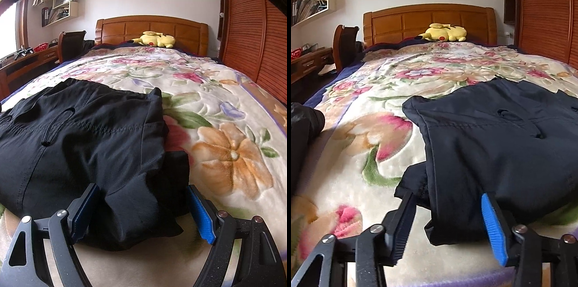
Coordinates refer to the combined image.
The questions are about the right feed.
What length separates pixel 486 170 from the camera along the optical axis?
12.7 cm

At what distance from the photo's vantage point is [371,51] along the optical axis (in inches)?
50.03

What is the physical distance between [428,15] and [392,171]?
177.0 cm

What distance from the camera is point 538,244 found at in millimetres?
55

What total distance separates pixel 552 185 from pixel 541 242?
72 mm

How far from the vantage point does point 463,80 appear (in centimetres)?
49.3

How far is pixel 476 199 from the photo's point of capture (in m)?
0.114

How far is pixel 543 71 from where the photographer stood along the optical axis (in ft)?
2.206

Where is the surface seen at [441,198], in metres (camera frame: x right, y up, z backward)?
(0.004, -0.037, -0.112)

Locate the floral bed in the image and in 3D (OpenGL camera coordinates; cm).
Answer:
(365, 141), at (-11.1, 0.5, -25.7)

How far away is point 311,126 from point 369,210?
0.676ft

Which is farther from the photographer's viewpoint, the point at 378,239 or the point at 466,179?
the point at 466,179

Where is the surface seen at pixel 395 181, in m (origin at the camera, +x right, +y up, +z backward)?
(-0.046, -0.042, -0.189)

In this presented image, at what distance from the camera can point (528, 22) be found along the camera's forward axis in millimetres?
1079

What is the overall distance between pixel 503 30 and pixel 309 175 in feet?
7.016

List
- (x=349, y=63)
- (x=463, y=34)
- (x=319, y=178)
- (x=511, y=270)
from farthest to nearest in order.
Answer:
(x=463, y=34) → (x=349, y=63) → (x=319, y=178) → (x=511, y=270)

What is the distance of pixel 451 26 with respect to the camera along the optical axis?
1.372 m

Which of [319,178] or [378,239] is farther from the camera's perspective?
[319,178]
